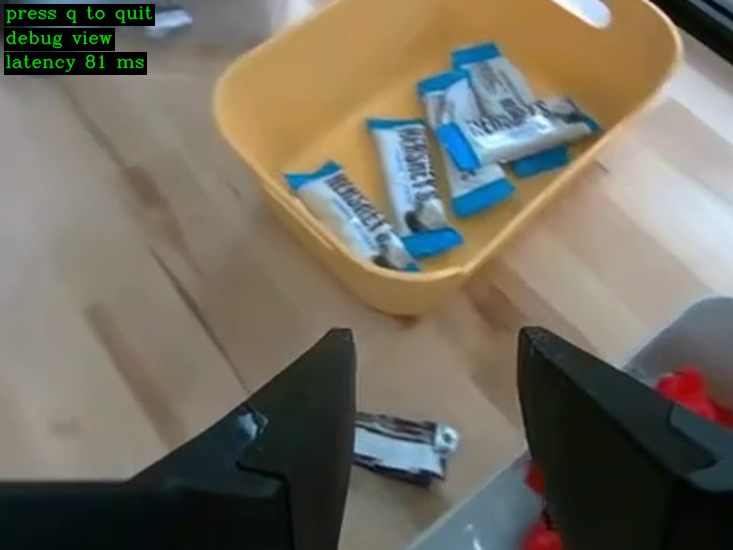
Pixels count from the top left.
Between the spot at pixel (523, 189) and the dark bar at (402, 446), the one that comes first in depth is the dark bar at (402, 446).
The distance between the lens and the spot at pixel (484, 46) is 36.5 cm.
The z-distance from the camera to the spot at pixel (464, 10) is 35.2 cm.
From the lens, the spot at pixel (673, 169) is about 33.8 cm away.
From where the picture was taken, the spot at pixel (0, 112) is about 36.8 cm away.
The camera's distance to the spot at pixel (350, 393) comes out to 9.1 cm.
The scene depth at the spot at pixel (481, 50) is 36.3 cm.
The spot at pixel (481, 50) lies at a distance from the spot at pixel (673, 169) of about 13.5 cm.
